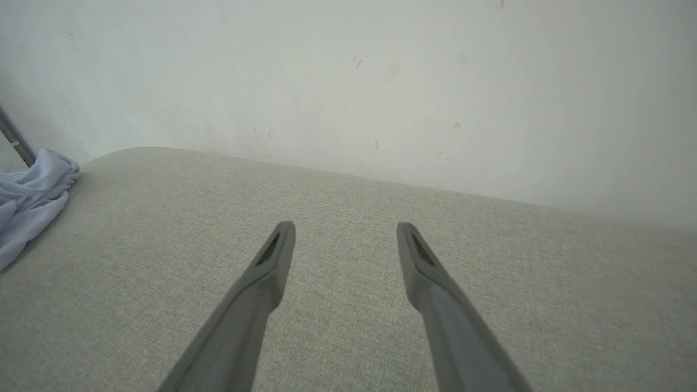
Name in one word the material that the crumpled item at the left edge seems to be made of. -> Fabric
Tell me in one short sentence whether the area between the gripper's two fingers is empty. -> Yes, there is nothing held between the gripper's fingers.
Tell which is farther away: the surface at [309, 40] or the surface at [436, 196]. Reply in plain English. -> Between the surface at [436, 196] and the surface at [309, 40], the one that lies farther from the camera is the surface at [309, 40].
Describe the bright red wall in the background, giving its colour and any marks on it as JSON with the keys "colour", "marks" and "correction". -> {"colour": "off-white", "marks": "a few small scuffs and spots", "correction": "The wall is off-white, not bright red."}
